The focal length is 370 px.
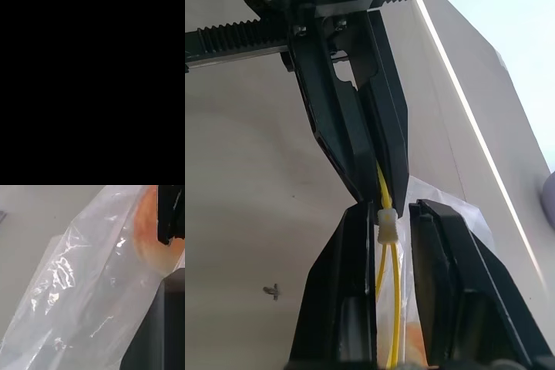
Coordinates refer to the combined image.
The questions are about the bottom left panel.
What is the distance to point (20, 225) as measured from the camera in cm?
42.6

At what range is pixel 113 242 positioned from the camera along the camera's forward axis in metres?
0.230

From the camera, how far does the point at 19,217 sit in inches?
17.55

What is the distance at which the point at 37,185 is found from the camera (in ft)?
1.515

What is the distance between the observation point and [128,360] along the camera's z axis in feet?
0.229

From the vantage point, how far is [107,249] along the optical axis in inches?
9.05

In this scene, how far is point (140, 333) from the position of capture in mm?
73
